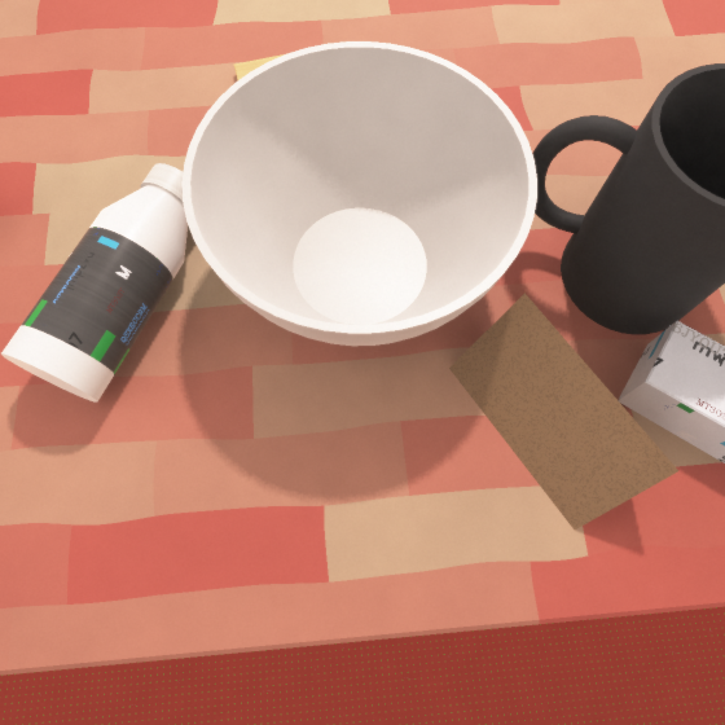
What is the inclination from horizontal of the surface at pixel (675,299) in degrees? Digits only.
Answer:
90
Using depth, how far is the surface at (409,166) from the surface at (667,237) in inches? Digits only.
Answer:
5
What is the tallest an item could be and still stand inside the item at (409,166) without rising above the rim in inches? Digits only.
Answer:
3
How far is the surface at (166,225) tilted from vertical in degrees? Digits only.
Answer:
37
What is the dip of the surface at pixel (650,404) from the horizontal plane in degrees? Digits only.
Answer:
90
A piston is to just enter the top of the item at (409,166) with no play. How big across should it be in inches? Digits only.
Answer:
6
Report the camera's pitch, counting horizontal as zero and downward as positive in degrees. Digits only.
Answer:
69
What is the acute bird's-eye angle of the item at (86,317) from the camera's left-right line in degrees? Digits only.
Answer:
67
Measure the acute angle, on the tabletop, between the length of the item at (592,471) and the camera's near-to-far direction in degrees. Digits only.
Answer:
35
